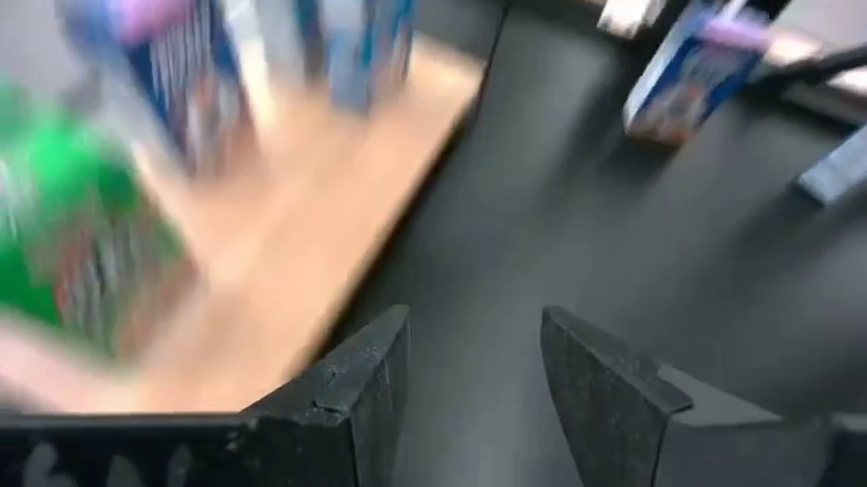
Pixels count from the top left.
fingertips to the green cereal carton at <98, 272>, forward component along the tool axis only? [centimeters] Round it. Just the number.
9
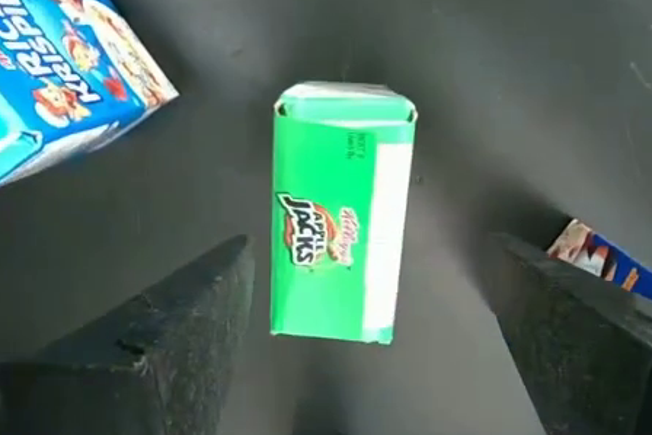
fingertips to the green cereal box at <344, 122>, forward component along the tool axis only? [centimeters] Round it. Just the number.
2
